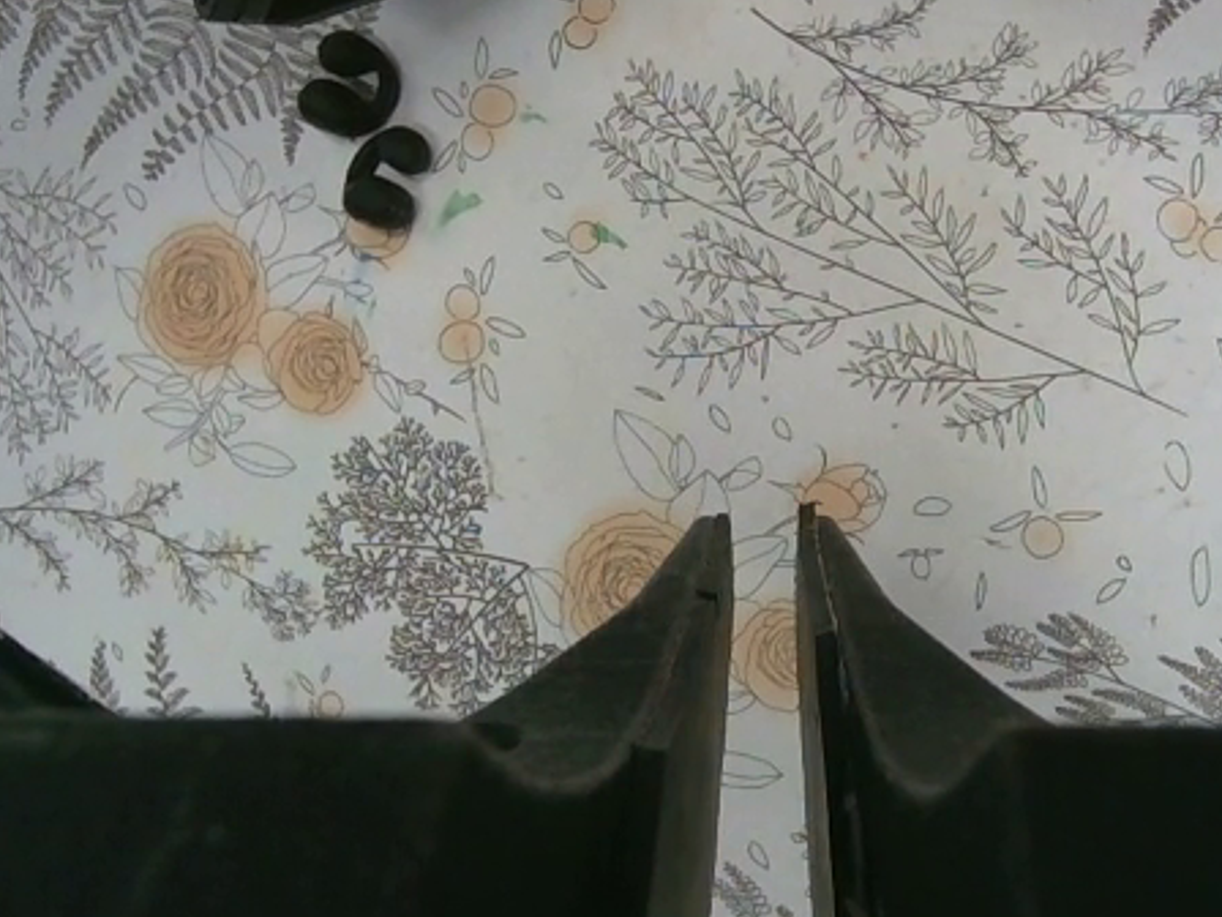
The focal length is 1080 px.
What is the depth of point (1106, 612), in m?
0.240
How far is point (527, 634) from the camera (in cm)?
26.9
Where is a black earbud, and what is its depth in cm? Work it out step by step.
Position in the image: (331, 105)
Opposite edges: (334, 135), (371, 41)
Size in the image = sqrt((371 - 334)^2 + (135 - 41)^2) = 101 px
True size ≈ 2.7 cm
Distance from the camera = focal length * true size / size in the image = 1080 * 2.7 / 101 = 28.9 cm
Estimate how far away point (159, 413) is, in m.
0.293
